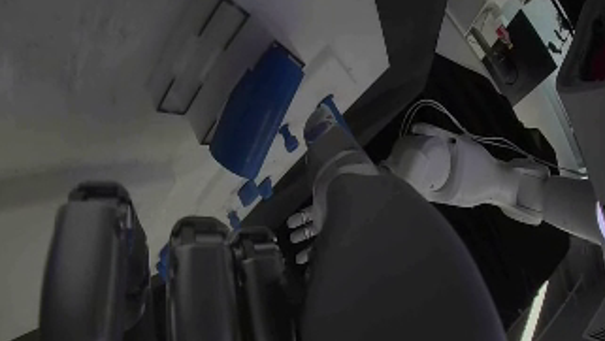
For the blue cylinder @ <259, 104>, the width is 2.9 centimetres.
The z-distance from the camera to the blue cylinder @ <259, 104> is 13.0 centimetres.
